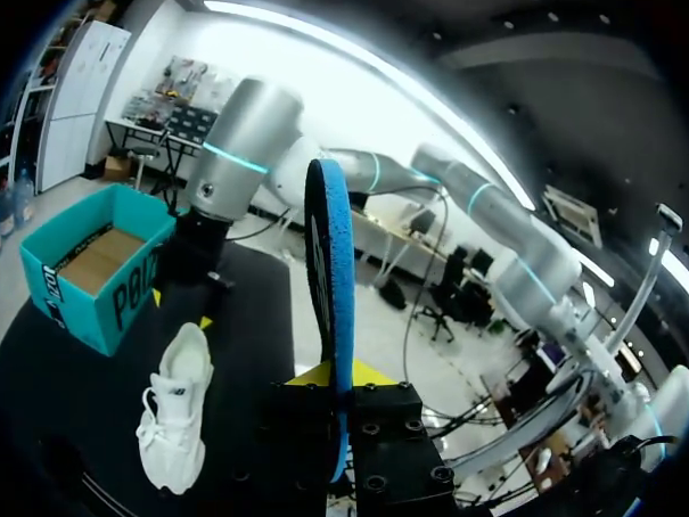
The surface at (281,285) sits 0.79 meters from the camera.
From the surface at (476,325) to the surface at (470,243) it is 1.58 meters.
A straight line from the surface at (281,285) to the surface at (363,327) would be 1.61 meters long.
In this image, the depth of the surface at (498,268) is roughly 4.27 meters.
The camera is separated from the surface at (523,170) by 2.90 meters.
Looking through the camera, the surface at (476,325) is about 3.99 meters away.
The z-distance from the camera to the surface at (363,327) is 2.24 meters.
